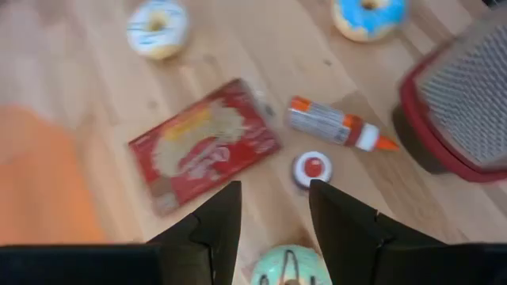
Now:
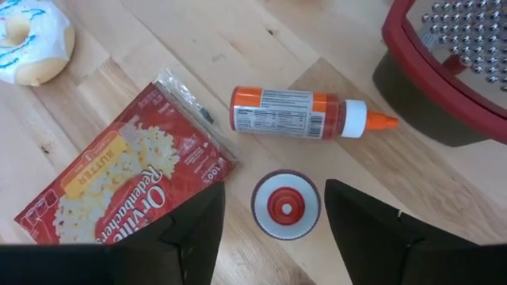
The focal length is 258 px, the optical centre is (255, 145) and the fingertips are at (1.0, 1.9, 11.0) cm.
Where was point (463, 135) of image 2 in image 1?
[435, 167]
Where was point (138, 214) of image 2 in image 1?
[209, 162]
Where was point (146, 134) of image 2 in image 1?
[225, 111]
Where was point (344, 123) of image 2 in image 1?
[361, 139]
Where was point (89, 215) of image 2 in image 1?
[176, 154]
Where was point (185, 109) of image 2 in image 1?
[255, 102]
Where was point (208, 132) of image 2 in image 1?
[266, 121]
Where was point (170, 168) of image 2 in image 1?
[236, 137]
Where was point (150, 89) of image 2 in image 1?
[234, 82]
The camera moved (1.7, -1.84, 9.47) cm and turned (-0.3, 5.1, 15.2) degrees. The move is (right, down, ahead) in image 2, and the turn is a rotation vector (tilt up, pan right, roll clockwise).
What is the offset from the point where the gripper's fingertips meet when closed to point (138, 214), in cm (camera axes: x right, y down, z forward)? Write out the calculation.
Match in image 1: (209, 162)
Lens distortion: small
Corrected for the turn = (209, 162) rotated by (0.3, -5.1, -15.2) degrees = (191, 176)
Parallax in x = 191 - 138 = 53 px
Pixels from centre = 191 - 255 = -64 px
Depth = (focal length · move right - pixels from centre · move ahead) / parallax = (258 · 1.7 - (-64) · 9.47) / 53 = (438.6 - (-606.08)) / 53 = 1044.68 / 53 = 19.7 cm
Right of the camera = (x - centre x) · depth / focal length = (138 - 255) · 19.7 / 258 = -8.9 cm
Down from the camera = (y - centre y) · depth / focal length = (214 - 145) · 19.7 / 258 = 5.3 cm
From the fingertips = (right, down, depth) - fingertips = (-8.9, 5.3, 19.7) - (1.0, 1.9, 11.0) = (-9.9, 3.4, 8.7) cm
Between the fingers? no
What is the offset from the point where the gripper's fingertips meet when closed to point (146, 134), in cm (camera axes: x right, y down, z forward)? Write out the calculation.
Match in image 1: (225, 111)
Lens distortion: small
Corrected for the turn = (225, 111) rotated by (0.3, -5.1, -15.2) degrees = (193, 121)
Parallax in x = 193 - 146 = 47 px
Pixels from centre = 193 - 255 = -62 px
Depth = (focal length · move right - pixels from centre · move ahead) / parallax = (258 · 1.7 - (-62) · 9.47) / 47 = (438.6 - (-587.14)) / 47 = 1025.74 / 47 = 21.8 cm
Right of the camera = (x - centre x) · depth / focal length = (146 - 255) · 21.8 / 258 = -9.2 cm
Down from the camera = (y - centre y) · depth / focal length = (134 - 145) · 21.8 / 258 = -0.9 cm
From the fingertips = (right, down, depth) - fingertips = (-9.2, -0.9, 21.8) - (1.0, 1.9, 11.0) = (-10.2, -2.8, 10.8) cm
Between the fingers? no
